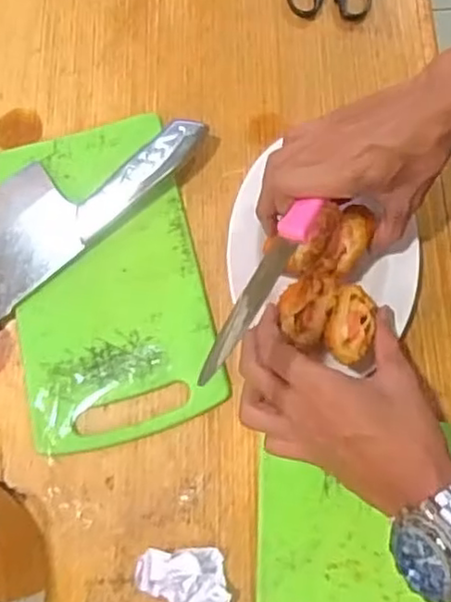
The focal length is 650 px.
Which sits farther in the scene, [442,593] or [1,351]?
[1,351]

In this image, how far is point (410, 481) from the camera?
382 millimetres

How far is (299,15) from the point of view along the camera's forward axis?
53.1cm

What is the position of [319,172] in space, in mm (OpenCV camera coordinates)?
(60, -82, 405)

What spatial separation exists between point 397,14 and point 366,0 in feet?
0.101

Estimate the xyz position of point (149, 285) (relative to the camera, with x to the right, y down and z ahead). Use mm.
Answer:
(-56, -15, 504)

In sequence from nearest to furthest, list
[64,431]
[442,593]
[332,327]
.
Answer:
[442,593]
[332,327]
[64,431]

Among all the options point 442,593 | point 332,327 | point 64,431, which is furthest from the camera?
point 64,431

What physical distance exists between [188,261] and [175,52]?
0.606ft

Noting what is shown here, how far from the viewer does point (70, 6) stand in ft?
1.786

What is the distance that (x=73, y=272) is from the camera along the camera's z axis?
0.507 meters

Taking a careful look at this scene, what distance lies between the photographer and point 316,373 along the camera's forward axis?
415 mm

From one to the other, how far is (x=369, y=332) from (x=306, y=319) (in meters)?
0.044

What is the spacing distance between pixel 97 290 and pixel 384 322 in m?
0.212

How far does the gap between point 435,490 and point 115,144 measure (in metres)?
0.336

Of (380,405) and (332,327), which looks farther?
(332,327)

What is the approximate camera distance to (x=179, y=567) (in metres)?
0.459

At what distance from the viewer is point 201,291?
0.502 metres

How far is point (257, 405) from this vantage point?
0.440m

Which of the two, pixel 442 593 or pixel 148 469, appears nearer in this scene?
pixel 442 593

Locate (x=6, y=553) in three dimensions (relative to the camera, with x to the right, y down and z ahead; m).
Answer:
(-0.139, 0.155, 0.480)

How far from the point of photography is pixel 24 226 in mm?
511

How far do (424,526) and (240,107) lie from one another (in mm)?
332
